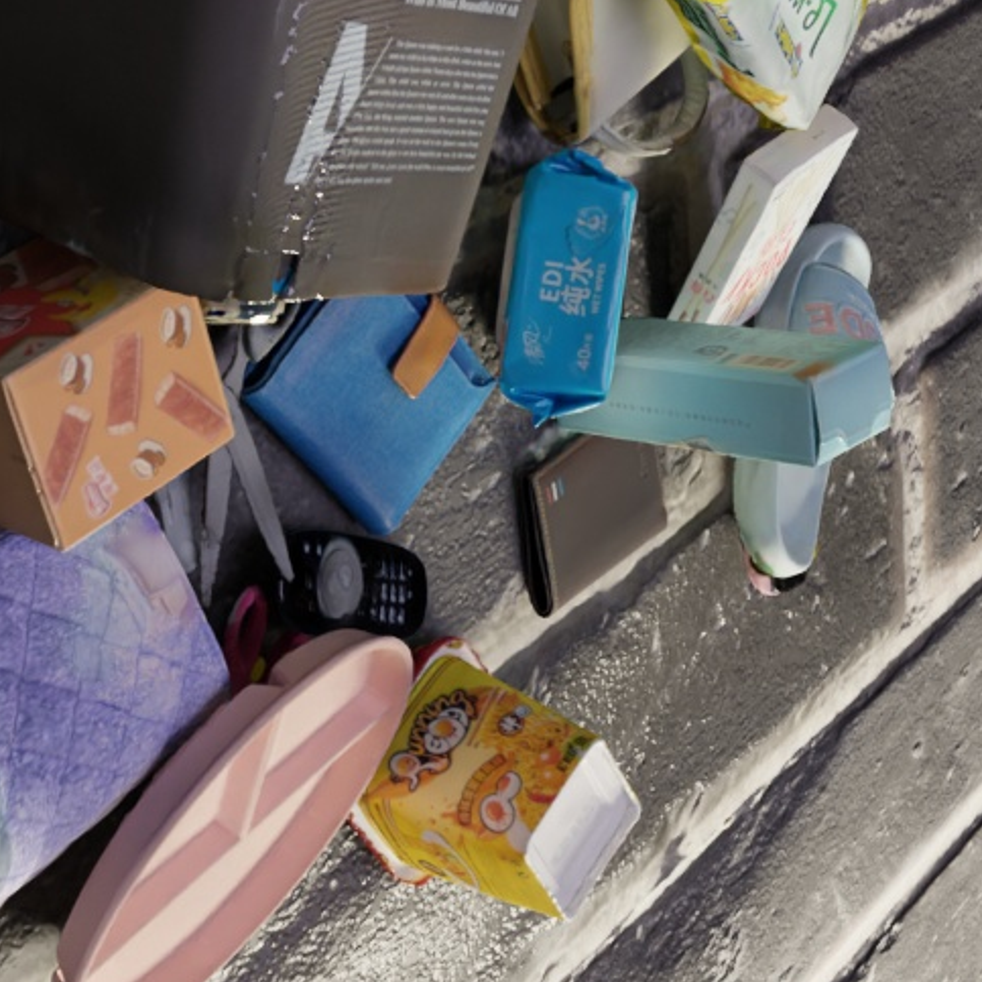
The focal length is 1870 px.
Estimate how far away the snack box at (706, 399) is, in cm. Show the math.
Edge pixels: (559, 426), (891, 370)
Physical span ≈ 18.2 cm
Span in pixels = √((891 − 559)² + (426 − 370)²) = 337 px
Distance from the camera = focal length × physical span / span in pixels = 1870 × 18.2 / 337 = 101.0 cm
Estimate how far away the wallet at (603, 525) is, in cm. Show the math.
Edge pixels: (567, 441), (567, 605)
Physical span ≈ 9.6 cm
Span in pixels = 605 − 441 = 164 px
Distance from the camera = focal length × physical span / span in pixels = 1870 × 9.6 / 164 = 109.5 cm
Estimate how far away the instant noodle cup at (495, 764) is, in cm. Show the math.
Edge pixels: (395, 734), (603, 873)
Physical span ≈ 13.1 cm
Span in pixels = √((603 − 395)² + (873 − 734)²) = 250 px
Distance from the camera = focal length × physical span / span in pixels = 1870 × 13.1 / 250 = 98.0 cm
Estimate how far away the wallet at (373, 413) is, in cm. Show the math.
Edge pixels: (295, 316), (442, 463)
Physical span ≈ 10.2 cm
Span in pixels = √((442 − 295)² + (463 − 316)²) = 208 px
Distance from the camera = focal length × physical span / span in pixels = 1870 × 10.2 / 208 = 91.7 cm
